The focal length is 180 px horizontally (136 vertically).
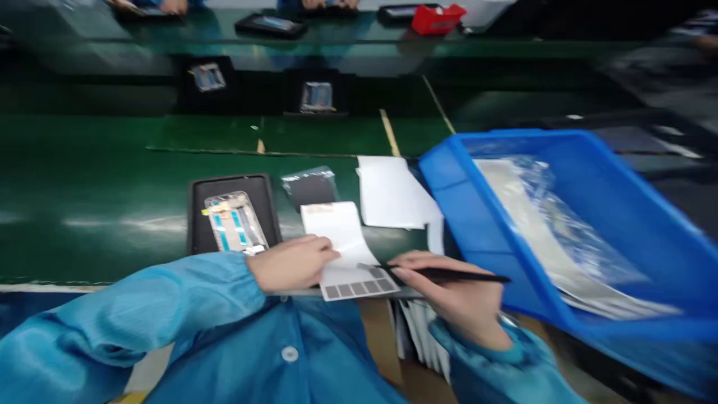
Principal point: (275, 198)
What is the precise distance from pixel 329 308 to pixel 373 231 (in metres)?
0.262

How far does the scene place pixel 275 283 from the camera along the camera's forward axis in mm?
211

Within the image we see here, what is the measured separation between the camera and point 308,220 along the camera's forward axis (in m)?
0.322

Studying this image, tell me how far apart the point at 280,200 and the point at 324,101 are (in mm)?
361

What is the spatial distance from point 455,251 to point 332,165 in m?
0.300

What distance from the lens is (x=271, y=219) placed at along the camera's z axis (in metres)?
0.317

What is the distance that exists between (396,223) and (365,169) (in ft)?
0.491

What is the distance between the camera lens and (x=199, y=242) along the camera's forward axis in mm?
306

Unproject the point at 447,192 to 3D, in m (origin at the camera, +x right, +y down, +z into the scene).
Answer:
(0.316, -0.014, 0.327)

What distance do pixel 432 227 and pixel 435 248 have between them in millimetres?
48

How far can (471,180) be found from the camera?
0.916 ft

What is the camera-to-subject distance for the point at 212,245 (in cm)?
30.6

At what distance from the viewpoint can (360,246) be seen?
1.024 feet

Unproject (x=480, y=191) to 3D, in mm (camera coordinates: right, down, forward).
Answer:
(310, -13, 268)

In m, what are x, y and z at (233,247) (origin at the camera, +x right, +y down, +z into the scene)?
(-0.071, 0.110, 0.299)

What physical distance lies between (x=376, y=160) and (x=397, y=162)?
4.5 centimetres

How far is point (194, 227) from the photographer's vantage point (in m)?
0.307

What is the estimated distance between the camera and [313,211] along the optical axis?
326 millimetres
